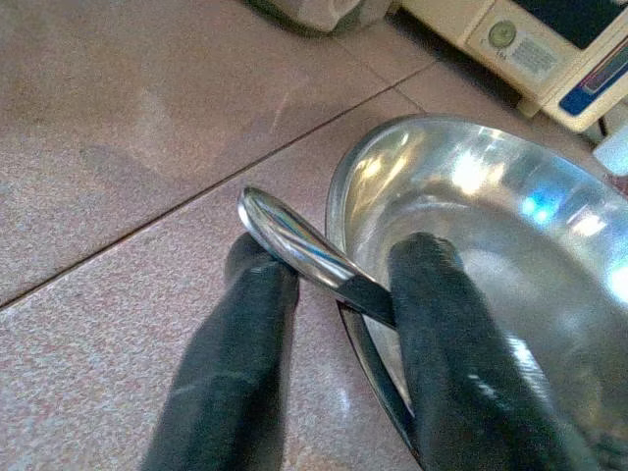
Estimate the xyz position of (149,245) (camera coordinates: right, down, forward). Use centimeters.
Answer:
(-5.3, 0.3, 12.5)

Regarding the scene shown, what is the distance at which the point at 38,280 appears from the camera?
106 millimetres

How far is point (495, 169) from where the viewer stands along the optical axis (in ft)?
0.65

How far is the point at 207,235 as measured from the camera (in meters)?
0.14

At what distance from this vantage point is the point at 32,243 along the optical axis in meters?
0.11

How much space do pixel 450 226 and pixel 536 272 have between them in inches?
2.00

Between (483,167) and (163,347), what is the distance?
16.7 centimetres

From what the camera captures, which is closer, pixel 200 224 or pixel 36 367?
pixel 36 367

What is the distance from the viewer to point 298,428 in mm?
112

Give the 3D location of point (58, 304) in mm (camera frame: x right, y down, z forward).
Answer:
(-68, 18, 104)

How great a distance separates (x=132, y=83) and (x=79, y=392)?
0.12 m

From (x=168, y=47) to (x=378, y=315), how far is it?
17.1 centimetres

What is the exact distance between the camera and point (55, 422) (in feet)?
0.30

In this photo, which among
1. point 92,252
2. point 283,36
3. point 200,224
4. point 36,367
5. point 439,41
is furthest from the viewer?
point 439,41

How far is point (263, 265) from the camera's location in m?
0.08

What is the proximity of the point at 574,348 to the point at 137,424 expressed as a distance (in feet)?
0.59

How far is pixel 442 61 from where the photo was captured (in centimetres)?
33.2

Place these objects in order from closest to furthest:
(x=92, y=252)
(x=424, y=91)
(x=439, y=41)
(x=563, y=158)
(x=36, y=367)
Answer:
(x=36, y=367) < (x=92, y=252) < (x=563, y=158) < (x=424, y=91) < (x=439, y=41)

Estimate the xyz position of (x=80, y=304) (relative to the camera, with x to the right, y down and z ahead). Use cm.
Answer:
(-6.4, 1.8, 10.7)

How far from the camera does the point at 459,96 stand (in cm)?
30.7

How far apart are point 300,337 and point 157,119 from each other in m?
0.10

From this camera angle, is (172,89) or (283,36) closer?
(172,89)

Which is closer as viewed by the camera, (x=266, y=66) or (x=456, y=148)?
(x=456, y=148)
